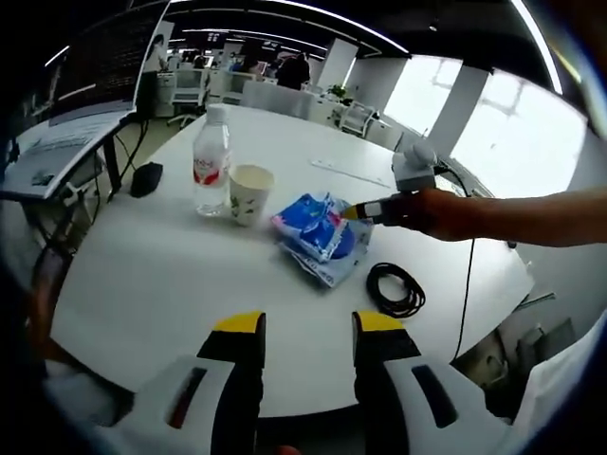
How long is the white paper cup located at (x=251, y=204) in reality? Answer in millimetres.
95 millimetres

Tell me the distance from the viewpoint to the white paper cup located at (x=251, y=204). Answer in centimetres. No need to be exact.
28 centimetres

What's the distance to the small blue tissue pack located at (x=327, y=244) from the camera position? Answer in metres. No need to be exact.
0.32 metres

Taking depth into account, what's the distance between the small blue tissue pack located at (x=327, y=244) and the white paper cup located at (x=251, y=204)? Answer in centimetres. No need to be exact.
13 centimetres

